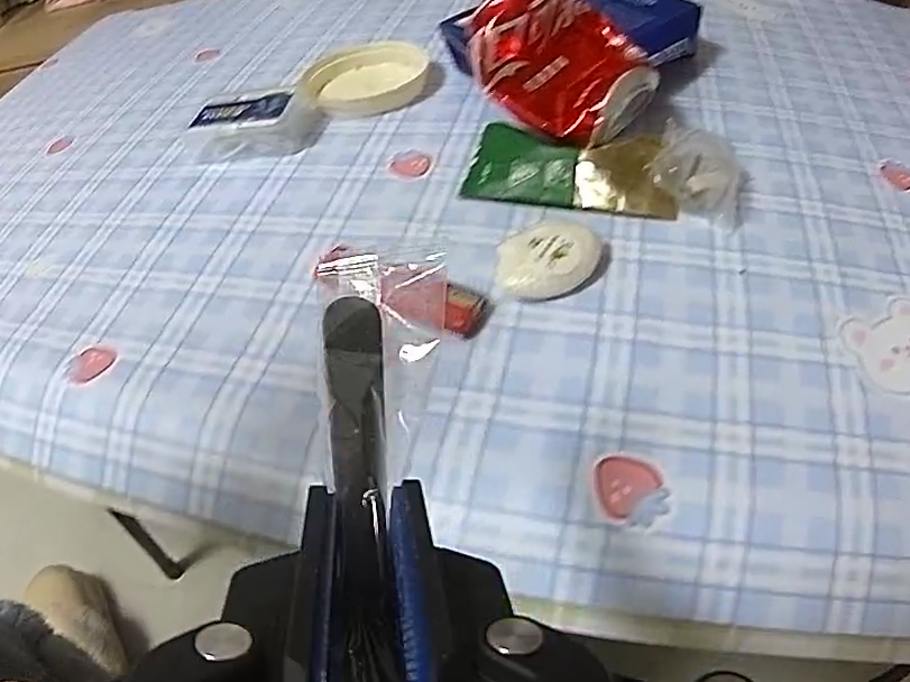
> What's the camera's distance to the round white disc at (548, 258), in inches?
11.7 in
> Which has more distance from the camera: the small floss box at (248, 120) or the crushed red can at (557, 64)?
the small floss box
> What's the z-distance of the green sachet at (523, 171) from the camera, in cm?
34.2 cm
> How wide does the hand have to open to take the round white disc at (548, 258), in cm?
5.0 cm
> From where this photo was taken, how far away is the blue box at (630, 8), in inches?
16.0 in
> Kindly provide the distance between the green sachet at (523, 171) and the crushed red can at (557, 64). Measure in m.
0.075 m
